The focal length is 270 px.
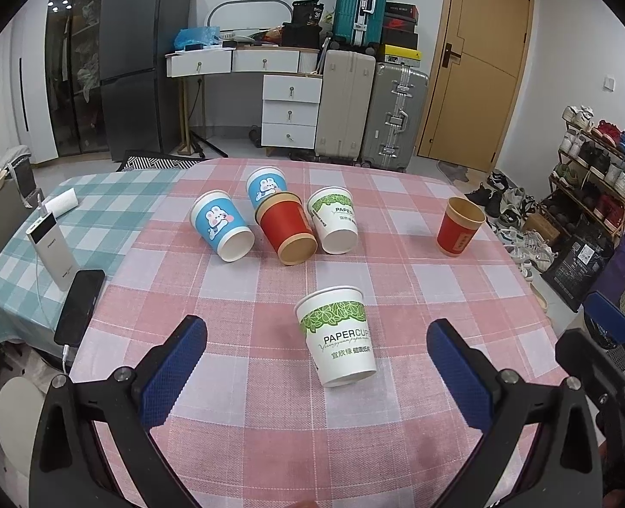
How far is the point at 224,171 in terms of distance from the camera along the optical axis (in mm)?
556

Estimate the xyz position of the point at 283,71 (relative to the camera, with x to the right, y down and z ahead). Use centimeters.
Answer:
(-17.8, -107.8, 129.4)

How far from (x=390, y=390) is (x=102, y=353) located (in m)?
0.332

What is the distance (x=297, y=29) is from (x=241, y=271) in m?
1.561

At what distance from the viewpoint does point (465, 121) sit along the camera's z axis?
1929mm

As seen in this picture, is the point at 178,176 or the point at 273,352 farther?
the point at 178,176

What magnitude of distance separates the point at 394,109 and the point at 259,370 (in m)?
1.648

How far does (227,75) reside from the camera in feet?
5.380

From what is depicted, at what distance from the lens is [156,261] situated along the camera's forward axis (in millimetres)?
340

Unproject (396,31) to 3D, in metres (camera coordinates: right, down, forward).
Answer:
(0.534, -1.421, 1.186)

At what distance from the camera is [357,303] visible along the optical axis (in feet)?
0.826

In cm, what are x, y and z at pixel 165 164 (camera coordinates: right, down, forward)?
(-85.8, -50.9, 130.7)

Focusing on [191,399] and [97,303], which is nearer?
[191,399]

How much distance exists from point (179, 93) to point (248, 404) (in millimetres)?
2050

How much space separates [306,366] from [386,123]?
161.1 centimetres

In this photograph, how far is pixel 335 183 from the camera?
55.8 centimetres

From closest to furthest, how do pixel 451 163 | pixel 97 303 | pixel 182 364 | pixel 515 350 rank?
1. pixel 182 364
2. pixel 515 350
3. pixel 97 303
4. pixel 451 163

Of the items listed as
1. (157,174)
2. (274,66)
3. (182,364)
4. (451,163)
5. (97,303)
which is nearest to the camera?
(182,364)

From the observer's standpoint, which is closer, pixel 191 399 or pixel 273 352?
pixel 191 399

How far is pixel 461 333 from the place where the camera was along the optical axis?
30.4 centimetres

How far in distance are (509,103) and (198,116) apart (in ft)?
9.596

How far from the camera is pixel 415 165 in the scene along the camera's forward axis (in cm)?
198.6

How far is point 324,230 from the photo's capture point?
36.7cm
